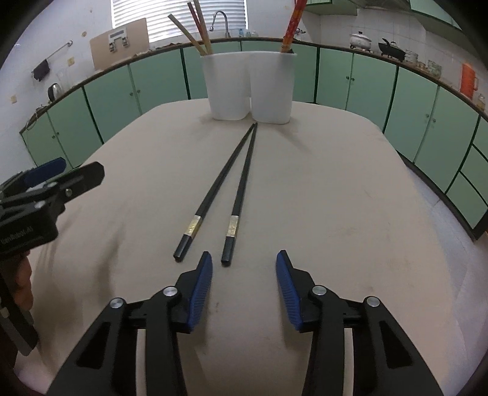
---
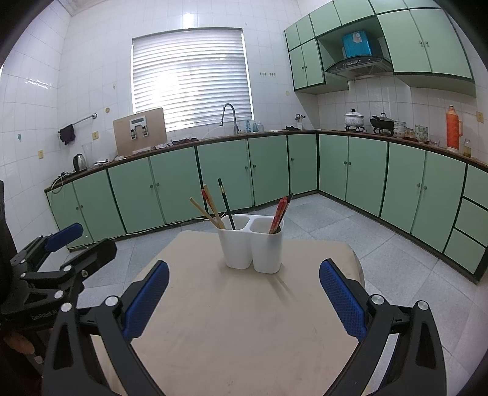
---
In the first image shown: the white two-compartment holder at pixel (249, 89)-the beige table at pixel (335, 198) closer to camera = The beige table.
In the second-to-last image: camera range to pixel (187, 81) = 48.0 inches.
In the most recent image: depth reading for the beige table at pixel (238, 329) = 11.7 inches.
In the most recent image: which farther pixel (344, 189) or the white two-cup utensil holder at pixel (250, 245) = Pixel (344, 189).
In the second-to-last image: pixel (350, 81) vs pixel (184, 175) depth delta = 40.0 inches.
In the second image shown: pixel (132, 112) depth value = 64.8 inches.
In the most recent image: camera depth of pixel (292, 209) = 74.3 inches.
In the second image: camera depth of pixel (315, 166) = 82.1 inches.
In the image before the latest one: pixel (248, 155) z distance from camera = 8.3 inches.
